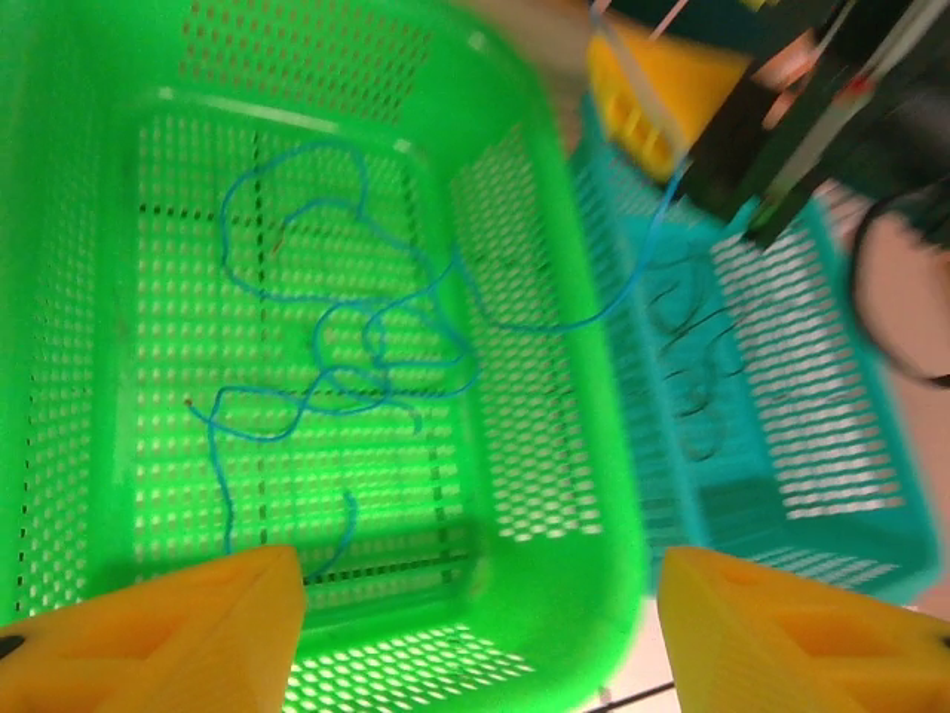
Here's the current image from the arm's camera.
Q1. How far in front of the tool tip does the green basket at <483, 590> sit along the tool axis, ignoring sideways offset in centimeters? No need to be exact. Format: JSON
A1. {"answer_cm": 17}

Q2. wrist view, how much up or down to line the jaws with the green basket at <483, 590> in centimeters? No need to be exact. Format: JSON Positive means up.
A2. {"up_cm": -19}

